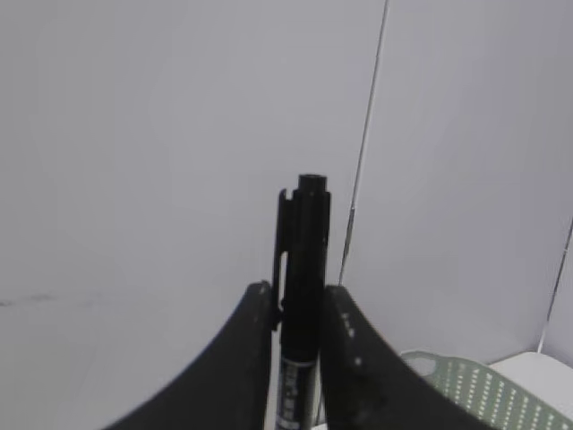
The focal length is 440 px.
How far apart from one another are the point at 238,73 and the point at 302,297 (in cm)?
22.9

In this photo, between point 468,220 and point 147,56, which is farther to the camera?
point 468,220

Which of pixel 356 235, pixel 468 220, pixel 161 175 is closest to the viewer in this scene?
pixel 161 175

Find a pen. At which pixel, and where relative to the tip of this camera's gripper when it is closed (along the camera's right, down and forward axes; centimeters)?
(301, 270), offset (0.1, -1.8, -1.3)

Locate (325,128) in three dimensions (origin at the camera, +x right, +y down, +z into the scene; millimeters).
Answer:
(31, -57, 354)

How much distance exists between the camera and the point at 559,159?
0.545 m

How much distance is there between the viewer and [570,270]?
0.607m

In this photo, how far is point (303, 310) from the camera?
110mm

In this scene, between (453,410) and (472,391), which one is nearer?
(453,410)

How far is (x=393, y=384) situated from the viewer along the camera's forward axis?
7.3cm

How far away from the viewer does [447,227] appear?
0.466 metres

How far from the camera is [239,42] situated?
0.301 meters

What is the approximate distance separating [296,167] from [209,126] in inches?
3.16

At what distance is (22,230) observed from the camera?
26.1 centimetres

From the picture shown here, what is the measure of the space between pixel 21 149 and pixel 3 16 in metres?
0.070

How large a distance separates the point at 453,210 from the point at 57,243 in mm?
369

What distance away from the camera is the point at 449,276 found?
49.0 cm

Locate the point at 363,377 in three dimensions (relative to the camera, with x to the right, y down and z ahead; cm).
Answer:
(1.3, 3.0, 7.5)
